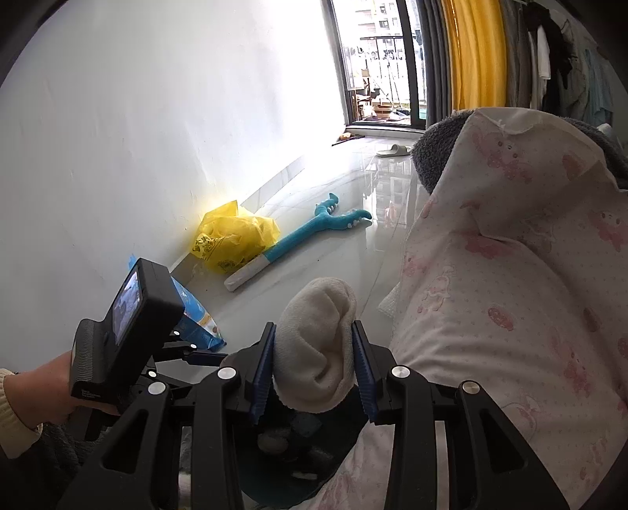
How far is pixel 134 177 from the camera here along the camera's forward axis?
612 mm

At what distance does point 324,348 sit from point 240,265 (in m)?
0.831

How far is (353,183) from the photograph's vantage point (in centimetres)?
126.0

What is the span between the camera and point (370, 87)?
7.361 ft

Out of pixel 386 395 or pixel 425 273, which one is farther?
pixel 425 273

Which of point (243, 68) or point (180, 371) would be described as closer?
point (180, 371)

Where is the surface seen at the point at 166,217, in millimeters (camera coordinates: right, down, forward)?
(-553, -179, 777)

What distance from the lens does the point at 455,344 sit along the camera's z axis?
0.160 m

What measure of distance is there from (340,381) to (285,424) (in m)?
0.507

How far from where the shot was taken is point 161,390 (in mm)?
61

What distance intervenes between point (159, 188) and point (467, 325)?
3.079 ft

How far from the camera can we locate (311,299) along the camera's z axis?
11.4 centimetres

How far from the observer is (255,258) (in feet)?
2.896

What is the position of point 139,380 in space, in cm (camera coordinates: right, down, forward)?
(-12.7, 8.5, 12.8)

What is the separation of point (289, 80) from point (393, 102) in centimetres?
185.5

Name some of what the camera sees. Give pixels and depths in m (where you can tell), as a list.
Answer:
- bin [275,487]
- white sock [314,353]: 0.098 m

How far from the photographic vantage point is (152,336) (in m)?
0.124

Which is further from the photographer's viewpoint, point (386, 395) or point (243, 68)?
point (243, 68)
